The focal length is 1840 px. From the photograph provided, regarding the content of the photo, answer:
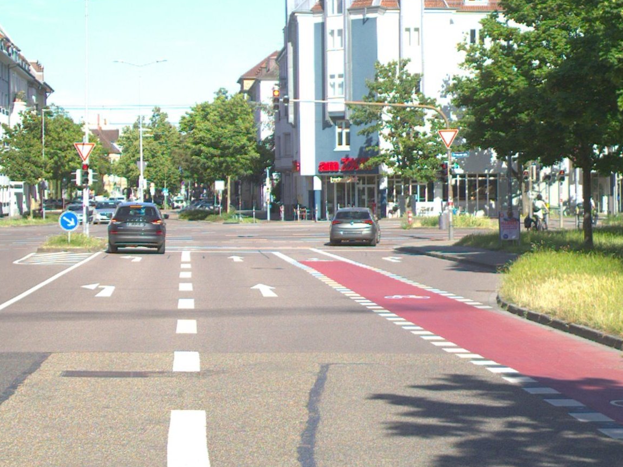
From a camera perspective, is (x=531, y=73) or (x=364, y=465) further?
(x=531, y=73)

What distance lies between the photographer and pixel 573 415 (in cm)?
1359

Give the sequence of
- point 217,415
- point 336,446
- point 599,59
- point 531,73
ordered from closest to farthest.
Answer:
point 336,446 → point 217,415 → point 599,59 → point 531,73

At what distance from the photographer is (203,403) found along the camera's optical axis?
14.4 metres

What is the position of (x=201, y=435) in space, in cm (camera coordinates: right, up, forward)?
(-74, -135, 1240)

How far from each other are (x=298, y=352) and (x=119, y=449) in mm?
7747

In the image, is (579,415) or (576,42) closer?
(579,415)

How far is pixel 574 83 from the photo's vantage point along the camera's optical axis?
4383 cm

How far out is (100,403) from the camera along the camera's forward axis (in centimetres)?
1421

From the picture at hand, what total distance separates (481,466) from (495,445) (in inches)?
33.6

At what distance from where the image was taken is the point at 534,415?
45.0 feet

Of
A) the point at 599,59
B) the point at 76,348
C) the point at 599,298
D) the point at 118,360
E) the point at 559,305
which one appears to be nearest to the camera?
the point at 118,360

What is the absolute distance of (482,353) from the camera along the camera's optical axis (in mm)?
19630

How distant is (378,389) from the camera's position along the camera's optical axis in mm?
15471

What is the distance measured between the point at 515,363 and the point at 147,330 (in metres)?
5.90

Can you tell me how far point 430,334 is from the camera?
73.9 feet

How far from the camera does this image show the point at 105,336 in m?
21.6

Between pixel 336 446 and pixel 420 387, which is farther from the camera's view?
pixel 420 387

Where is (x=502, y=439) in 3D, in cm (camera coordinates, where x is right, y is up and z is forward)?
(126, -135, 1218)

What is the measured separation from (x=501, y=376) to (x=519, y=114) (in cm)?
3729

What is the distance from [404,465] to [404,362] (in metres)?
7.42

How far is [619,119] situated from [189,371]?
2722cm

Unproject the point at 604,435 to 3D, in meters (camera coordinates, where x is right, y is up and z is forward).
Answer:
(1.98, -1.36, 12.43)
